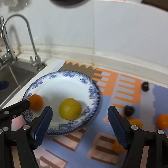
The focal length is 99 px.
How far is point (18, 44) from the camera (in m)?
0.54
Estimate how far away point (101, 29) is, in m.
0.29
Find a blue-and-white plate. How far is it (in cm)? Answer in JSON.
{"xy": [53, 77], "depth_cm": 32.0}
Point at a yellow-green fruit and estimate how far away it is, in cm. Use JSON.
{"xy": [70, 108], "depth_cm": 18.9}
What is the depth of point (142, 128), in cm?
17.5
